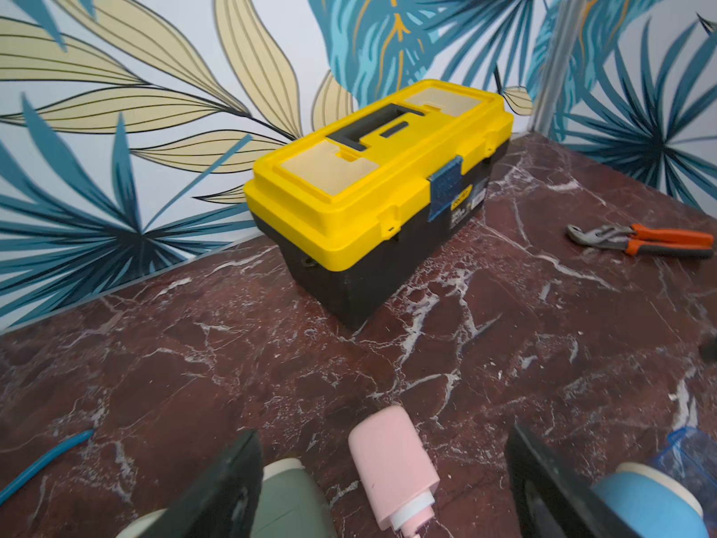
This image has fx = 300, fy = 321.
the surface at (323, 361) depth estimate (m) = 0.380
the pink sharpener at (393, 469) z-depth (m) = 0.228
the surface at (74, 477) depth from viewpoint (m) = 0.333
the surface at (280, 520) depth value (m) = 0.213
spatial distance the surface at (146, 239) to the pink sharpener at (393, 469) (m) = 0.496
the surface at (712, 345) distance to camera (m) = 0.144
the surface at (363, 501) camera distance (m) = 0.282
